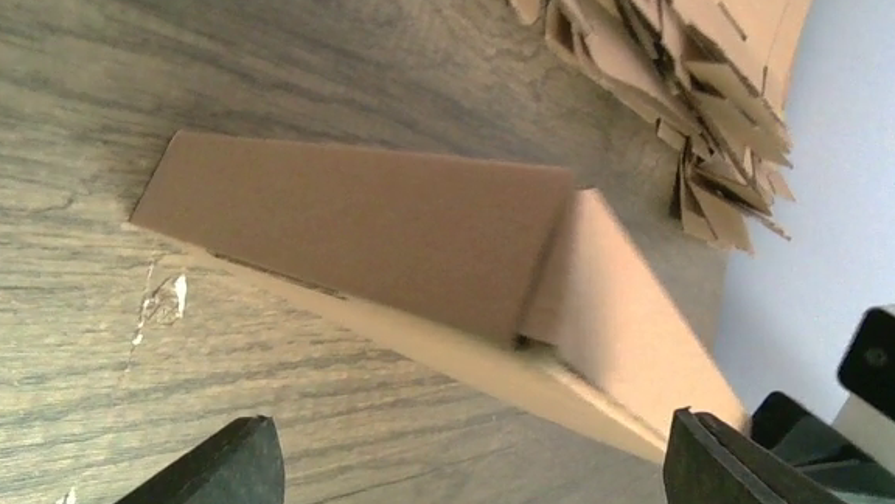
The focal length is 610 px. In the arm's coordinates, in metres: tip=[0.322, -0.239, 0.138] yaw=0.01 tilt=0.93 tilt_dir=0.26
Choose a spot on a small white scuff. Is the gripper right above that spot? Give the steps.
Small white scuff: at (66, 503)
Spot straight below the gripper: (118, 289)
Gap right in the picture: about -0.022 m
Gap up in the picture: about -0.057 m
Picture right, in the arm's axes = (cos(yaw), sin(yaw)) = (cos(0.01), sin(0.01)) = (1.000, 0.010)
Picture up, in the arm's axes = (-sin(yaw), cos(yaw)) = (-0.010, 1.000)
Move = gap right * picture right + gap up * picture up = -0.022 * (1.000, 0.010) + (-0.057) * (-0.010, 1.000) = (-0.021, -0.057) m
Target = tip + move = (0.322, -0.239) + (-0.021, -0.057) = (0.301, -0.296) m
Distance to move = sqrt((-0.021)^2 + (-0.057)^2) = 0.061 m
Lined up (within 0.02 m)? 0.061 >= 0.02, so no
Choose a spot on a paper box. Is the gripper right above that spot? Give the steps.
Paper box: at (487, 269)
Spot straight below the gripper: (118, 289)
Gap right in the picture: about 0.013 m
Gap up in the picture: about 0.025 m
Picture right, in the arm's axes = (cos(yaw), sin(yaw)) = (cos(0.01), sin(0.01)) = (1.000, 0.010)
Picture up, in the arm's axes = (-sin(yaw), cos(yaw)) = (-0.010, 1.000)
Move = gap right * picture right + gap up * picture up = 0.013 * (1.000, 0.010) + 0.025 * (-0.010, 1.000) = (0.013, 0.025) m
Target = tip + move = (0.322, -0.239) + (0.013, 0.025) = (0.335, -0.214) m
Distance to move = sqrt(0.013^2 + 0.025^2) = 0.028 m
Lined up (within 0.02 m)? 0.028 >= 0.02, so no
